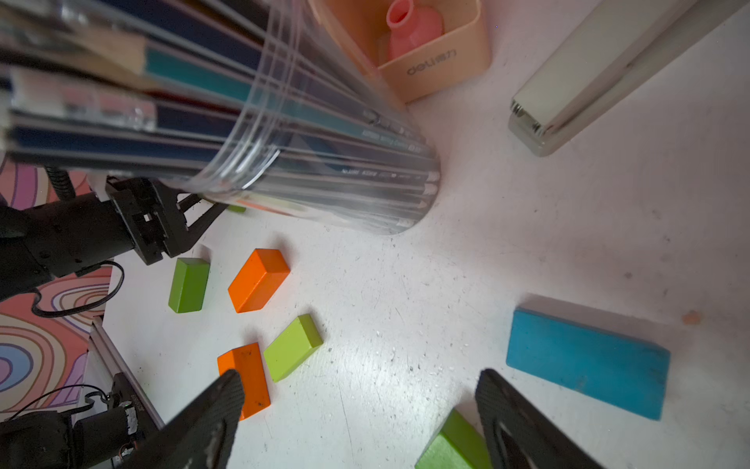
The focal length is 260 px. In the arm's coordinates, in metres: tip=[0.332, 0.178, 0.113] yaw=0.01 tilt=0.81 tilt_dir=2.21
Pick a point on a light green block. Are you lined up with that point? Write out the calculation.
Light green block: pixel (295, 344)
Spot straight below the gripper: (442, 335)
Offset right in the image ≈ -0.128 m
Offset up in the image ≈ -0.019 m
Image right, in the arm's axes = (cos(yaw), sin(yaw)) = (cos(0.01), sin(0.01)) = (1.000, 0.010)
Image up, in the arm's axes = (-sin(yaw), cos(yaw)) = (-0.010, 1.000)
Move = offset right × image right + offset up × image up = -0.128 × (1.000, 0.010) + (-0.019) × (-0.010, 1.000) = (-0.128, -0.020) m
Goal = tip + move = (0.332, 0.178) + (-0.128, -0.020) = (0.204, 0.158) m
Distance to move = √((-0.128)² + (-0.020)²) = 0.130 m
Lined up (within 0.02 m)? 0.130 ≥ 0.02, so no
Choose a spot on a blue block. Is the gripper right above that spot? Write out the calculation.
Blue block: pixel (613, 367)
Spot straight below the gripper: (442, 335)
Offset right in the image ≈ 0.085 m
Offset up in the image ≈ -0.002 m
Image right, in the arm's axes = (cos(yaw), sin(yaw)) = (cos(0.01), sin(0.01)) = (1.000, 0.010)
Image up, in the arm's axes = (-sin(yaw), cos(yaw)) = (-0.010, 1.000)
Move = offset right × image right + offset up × image up = 0.085 × (1.000, 0.010) + (-0.002) × (-0.010, 1.000) = (0.085, -0.001) m
Goal = tip + move = (0.332, 0.178) + (0.085, -0.001) = (0.417, 0.177) m
Distance to move = √(0.085² + (-0.001)²) = 0.085 m
Lined up (within 0.02 m)? 0.085 ≥ 0.02, so no
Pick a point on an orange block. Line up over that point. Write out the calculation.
Orange block: pixel (264, 271)
Spot straight below the gripper: (442, 335)
Offset right in the image ≈ -0.156 m
Offset up in the image ≈ 0.042 m
Image right, in the arm's axes = (cos(yaw), sin(yaw)) = (cos(0.01), sin(0.01)) = (1.000, 0.010)
Image up, in the arm's axes = (-sin(yaw), cos(yaw)) = (-0.010, 1.000)
Move = offset right × image right + offset up × image up = -0.156 × (1.000, 0.010) + 0.042 × (-0.010, 1.000) = (-0.156, 0.040) m
Goal = tip + move = (0.332, 0.178) + (-0.156, 0.040) = (0.176, 0.218) m
Distance to move = √((-0.156)² + 0.040²) = 0.161 m
Lined up before the move (within 0.02 m)? 0.161 ≥ 0.02, so no
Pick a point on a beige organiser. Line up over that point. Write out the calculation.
Beige organiser: pixel (454, 57)
Spot straight below the gripper: (442, 335)
Offset right in the image ≈ 0.025 m
Offset up in the image ≈ 0.163 m
Image right, in the arm's axes = (cos(yaw), sin(yaw)) = (cos(0.01), sin(0.01)) = (1.000, 0.010)
Image up, in the arm's axes = (-sin(yaw), cos(yaw)) = (-0.010, 1.000)
Move = offset right × image right + offset up × image up = 0.025 × (1.000, 0.010) + 0.163 × (-0.010, 1.000) = (0.023, 0.163) m
Goal = tip + move = (0.332, 0.178) + (0.023, 0.163) = (0.355, 0.341) m
Distance to move = √(0.023² + 0.163²) = 0.165 m
Lined up before the move (within 0.02 m)? 0.165 ≥ 0.02, so no
